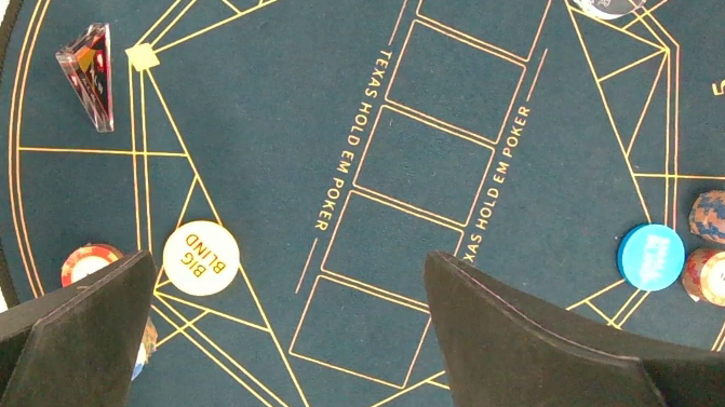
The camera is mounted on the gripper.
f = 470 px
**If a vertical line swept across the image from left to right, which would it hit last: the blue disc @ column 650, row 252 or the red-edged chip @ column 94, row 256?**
The blue disc

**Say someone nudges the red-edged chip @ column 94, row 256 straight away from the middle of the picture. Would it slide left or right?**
Left

